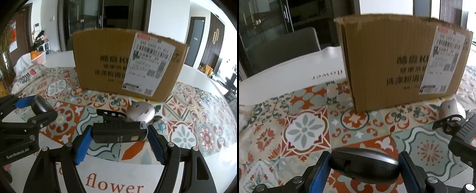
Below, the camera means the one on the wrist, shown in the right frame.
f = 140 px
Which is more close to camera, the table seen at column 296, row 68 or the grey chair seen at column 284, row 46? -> the table
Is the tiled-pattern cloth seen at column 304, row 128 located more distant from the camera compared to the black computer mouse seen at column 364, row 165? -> yep
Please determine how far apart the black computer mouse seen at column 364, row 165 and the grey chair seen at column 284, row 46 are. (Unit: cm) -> 69.1 centimeters
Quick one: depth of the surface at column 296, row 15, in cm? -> 250.8 centimeters
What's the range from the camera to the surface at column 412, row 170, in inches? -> 3.0 inches
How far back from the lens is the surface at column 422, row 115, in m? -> 0.222 meters
